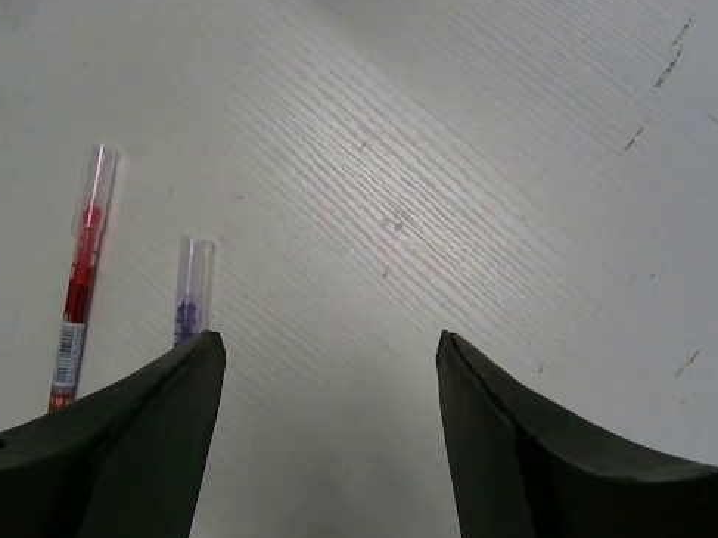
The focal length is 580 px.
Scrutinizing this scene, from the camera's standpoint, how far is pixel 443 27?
10.77 inches

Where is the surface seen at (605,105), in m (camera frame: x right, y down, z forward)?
(0.113, -0.075, 0.267)

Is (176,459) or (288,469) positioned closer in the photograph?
(176,459)

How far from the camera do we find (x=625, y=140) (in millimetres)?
265

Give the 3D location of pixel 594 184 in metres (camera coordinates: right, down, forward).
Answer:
(0.108, -0.038, 0.264)

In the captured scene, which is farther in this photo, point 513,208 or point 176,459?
point 513,208

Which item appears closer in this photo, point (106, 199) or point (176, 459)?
point (176, 459)

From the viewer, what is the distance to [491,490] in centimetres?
9.5

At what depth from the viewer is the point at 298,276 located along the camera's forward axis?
10.51 inches

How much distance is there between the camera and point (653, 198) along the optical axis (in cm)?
26.3

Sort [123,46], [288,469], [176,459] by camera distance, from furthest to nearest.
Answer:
[123,46], [288,469], [176,459]

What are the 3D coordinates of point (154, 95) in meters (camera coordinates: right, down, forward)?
(-0.098, -0.083, 0.277)

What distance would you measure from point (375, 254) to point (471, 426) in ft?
0.53

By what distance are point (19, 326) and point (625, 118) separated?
0.984 ft

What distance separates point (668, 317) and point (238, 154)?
0.691 ft

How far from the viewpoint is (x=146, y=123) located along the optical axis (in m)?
0.28

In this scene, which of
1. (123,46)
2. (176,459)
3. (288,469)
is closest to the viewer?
(176,459)

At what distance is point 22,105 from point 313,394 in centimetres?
19.9

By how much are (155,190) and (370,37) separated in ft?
0.41

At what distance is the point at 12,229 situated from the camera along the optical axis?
27.5 centimetres

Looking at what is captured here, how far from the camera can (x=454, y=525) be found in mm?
254

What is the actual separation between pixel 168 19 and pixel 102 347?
0.16 meters

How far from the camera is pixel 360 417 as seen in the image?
0.26 m
